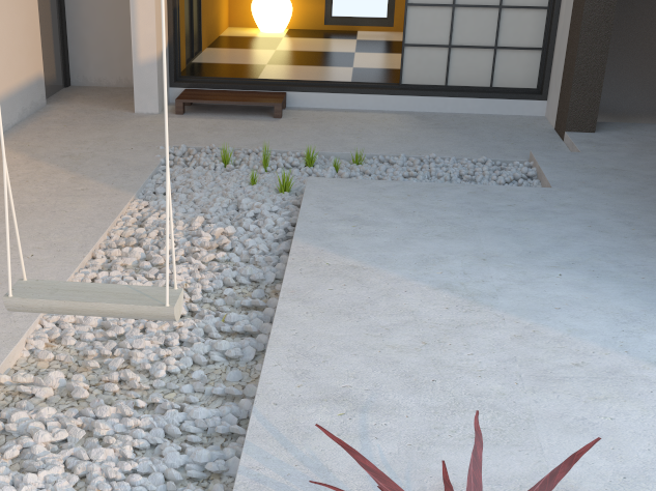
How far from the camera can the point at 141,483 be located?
230cm

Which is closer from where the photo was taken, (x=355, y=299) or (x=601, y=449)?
(x=601, y=449)

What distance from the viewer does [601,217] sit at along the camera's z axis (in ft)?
13.8

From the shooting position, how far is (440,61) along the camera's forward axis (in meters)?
6.33

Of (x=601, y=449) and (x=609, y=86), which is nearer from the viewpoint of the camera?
(x=601, y=449)

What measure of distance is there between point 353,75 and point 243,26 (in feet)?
8.33

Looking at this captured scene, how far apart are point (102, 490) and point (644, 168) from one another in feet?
11.9

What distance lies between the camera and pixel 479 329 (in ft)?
10.0

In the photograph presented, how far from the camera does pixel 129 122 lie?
581 centimetres

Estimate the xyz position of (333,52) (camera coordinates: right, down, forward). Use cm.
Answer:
(4, -160, 773)

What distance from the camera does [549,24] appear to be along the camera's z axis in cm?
619

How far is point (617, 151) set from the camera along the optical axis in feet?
17.3

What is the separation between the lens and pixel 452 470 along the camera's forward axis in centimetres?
229

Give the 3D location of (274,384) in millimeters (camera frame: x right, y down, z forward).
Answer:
(-157, 407, 2646)

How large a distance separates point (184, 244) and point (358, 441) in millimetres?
1721

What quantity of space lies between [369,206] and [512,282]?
965 mm

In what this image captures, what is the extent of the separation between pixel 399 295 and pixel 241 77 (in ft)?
12.2

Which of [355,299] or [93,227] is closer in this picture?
[355,299]

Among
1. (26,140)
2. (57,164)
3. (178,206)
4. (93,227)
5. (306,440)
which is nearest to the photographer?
(306,440)

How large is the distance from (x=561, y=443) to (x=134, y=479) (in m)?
1.12

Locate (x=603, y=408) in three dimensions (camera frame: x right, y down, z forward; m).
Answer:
(0.77, 0.46, 2.61)

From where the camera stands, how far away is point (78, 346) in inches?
119

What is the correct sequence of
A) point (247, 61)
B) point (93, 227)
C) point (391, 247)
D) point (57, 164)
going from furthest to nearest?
1. point (247, 61)
2. point (57, 164)
3. point (93, 227)
4. point (391, 247)
